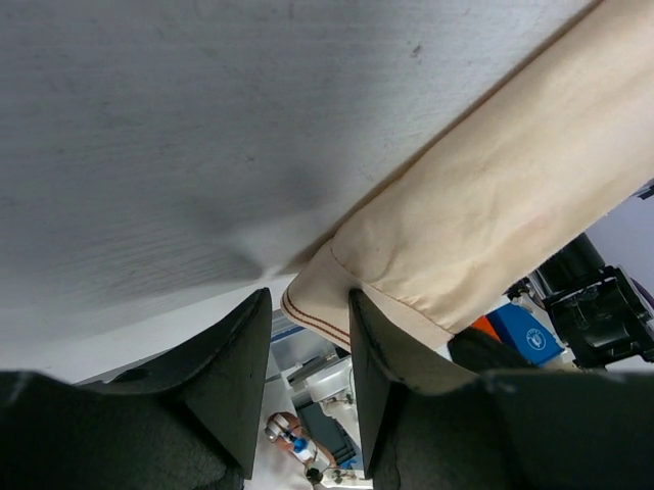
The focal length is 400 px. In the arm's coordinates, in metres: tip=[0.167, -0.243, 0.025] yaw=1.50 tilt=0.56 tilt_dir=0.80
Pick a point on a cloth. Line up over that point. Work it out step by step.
Cloth: at (557, 147)
Going straight down, the gripper lands at: (311, 295)
Gap right in the image: about 0.076 m
Gap up in the image: about 0.051 m
Image right, in the arm's axes = (cos(yaw), sin(yaw)) = (cos(1.50), sin(1.50)) = (0.071, 0.997)
Image up, in the arm's axes = (-sin(yaw), cos(yaw)) = (-0.997, 0.071)
Move = gap right * image right + gap up * image up = 0.076 * (0.071, 0.997) + 0.051 * (-0.997, 0.071) = (-0.045, 0.079) m
Goal = tip + move = (0.167, -0.243) + (-0.045, 0.079) = (0.122, -0.164) m
Distance to move = sqrt((-0.045)^2 + 0.079^2) = 0.091 m
Already lined up (within 0.02 m)? 0.091 >= 0.02, so no
